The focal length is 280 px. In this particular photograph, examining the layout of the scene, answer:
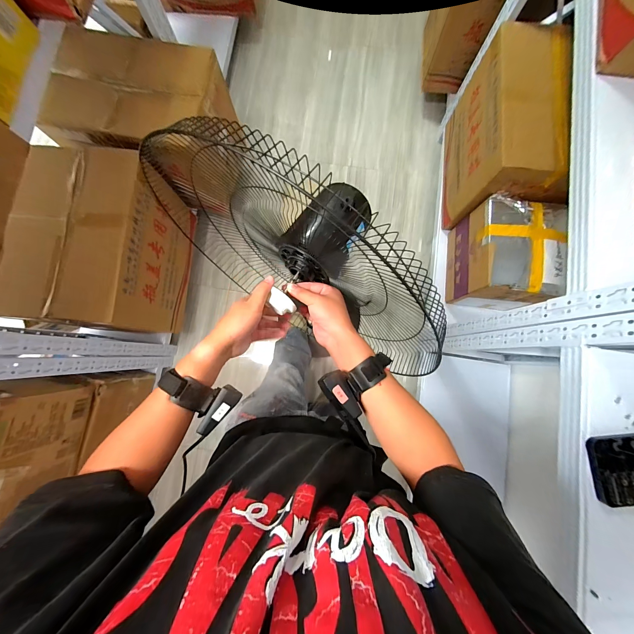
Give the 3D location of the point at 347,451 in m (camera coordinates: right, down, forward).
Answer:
(0.043, 0.189, 0.394)

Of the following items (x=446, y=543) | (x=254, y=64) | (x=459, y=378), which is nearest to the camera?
(x=446, y=543)

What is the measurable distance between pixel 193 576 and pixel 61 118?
4.808 feet

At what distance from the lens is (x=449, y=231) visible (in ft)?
4.349

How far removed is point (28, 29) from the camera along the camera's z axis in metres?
0.599

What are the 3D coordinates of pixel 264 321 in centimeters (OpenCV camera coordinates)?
(-8.9, 0.7, 47.5)

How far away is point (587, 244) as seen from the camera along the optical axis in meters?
0.551

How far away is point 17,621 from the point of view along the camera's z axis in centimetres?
17.7

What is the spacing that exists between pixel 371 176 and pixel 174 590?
1.635 metres

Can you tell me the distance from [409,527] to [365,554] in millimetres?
65

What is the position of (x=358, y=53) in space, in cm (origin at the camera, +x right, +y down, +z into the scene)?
(25.2, -159.7, 169.1)

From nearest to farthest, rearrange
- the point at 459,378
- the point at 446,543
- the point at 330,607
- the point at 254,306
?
the point at 330,607 < the point at 446,543 < the point at 254,306 < the point at 459,378

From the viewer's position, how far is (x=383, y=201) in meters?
1.468

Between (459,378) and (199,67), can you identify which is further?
(459,378)

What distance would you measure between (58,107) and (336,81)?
1.455 m

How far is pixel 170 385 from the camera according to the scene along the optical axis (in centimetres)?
34.9

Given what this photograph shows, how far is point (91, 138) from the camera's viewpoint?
3.615ft

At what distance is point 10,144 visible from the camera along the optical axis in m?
0.548

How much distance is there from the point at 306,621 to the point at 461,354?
137.4 cm

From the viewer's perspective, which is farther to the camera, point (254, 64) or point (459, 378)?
point (254, 64)

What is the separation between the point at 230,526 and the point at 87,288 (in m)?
1.038

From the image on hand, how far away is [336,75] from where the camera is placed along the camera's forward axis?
172.4cm
